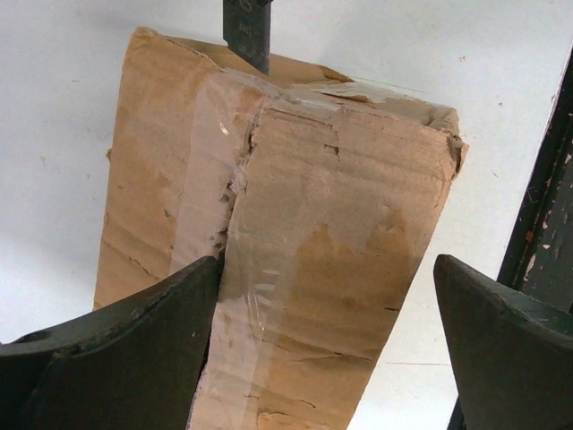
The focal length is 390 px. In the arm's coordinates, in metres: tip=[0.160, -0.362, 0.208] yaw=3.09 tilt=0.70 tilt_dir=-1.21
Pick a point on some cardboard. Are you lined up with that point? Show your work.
Cardboard: pixel (289, 169)
Going straight down, the gripper lands at: (326, 261)
Offset right in the picture ≈ -0.005 m
Offset up in the picture ≈ 0.038 m
Picture right, in the arm's axes = (cos(yaw), sin(yaw)) = (cos(3.09), sin(3.09)) = (-0.999, 0.052)
Picture up, in the arm's axes = (-sin(yaw), cos(yaw)) = (-0.052, -0.999)
Move = offset right × picture right + offset up × picture up = -0.005 × (-0.999, 0.052) + 0.038 × (-0.052, -0.999) = (0.003, -0.038) m
New position = tip + move = (0.160, -0.362) + (0.003, -0.038) = (0.163, -0.400) m
Distance to move = √(0.003² + (-0.038)²) = 0.038 m
Lined up (within 0.02 m)? 0.038 ≥ 0.02, so no
